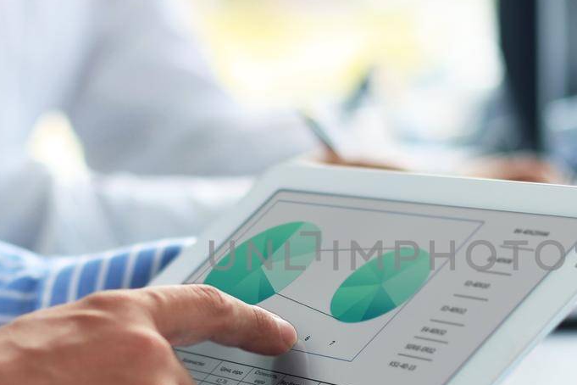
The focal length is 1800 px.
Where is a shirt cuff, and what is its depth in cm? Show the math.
Position in the image: (107, 271)
Edges: (39, 291), (188, 244)
Size in the image = sqrt((188 - 39)^2 + (291 - 244)^2) = 156 px
True size: about 7.6 cm
Depth = focal length * true size / size in the image = 1800 * 7.6 / 156 = 87.7 cm
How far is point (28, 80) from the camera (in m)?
1.444
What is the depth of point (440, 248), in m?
0.786
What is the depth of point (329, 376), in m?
0.759
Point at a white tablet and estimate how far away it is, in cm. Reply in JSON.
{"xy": [384, 319], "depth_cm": 77.1}
